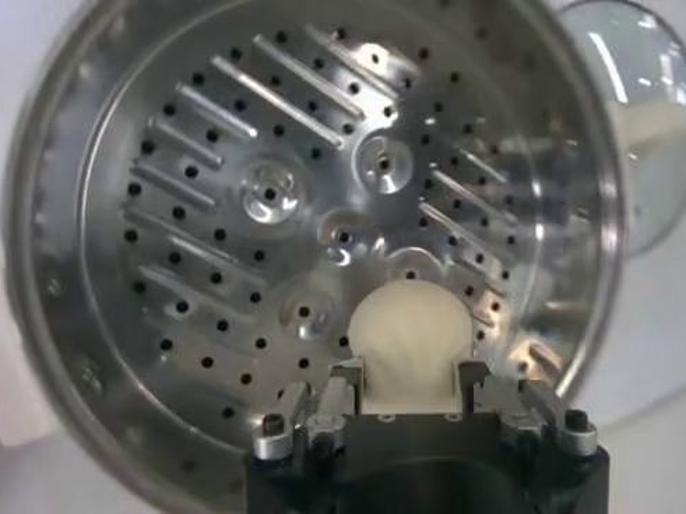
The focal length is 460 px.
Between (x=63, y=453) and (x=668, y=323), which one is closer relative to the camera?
(x=63, y=453)

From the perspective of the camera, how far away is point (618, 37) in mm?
504

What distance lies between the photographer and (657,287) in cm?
54.4

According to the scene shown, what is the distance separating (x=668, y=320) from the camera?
552 millimetres

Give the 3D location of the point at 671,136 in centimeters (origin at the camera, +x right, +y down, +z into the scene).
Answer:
(40.3, -14.9, 52.7)

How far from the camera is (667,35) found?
518 mm

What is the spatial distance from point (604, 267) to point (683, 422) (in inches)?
16.21

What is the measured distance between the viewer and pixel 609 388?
21.10 inches

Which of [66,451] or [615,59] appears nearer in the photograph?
[66,451]

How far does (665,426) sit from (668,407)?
4.1 cm

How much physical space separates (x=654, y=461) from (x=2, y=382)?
0.628 m

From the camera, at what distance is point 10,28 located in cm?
37.3

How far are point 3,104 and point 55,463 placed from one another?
0.943 ft

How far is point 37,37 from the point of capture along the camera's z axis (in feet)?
1.236

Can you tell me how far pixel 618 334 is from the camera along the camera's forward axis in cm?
53.2

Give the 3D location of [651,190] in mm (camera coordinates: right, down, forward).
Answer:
(378, -82, 528)

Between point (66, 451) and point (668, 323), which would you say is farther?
point (668, 323)

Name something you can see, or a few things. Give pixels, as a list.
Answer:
- perforated steel tray (259, 182)
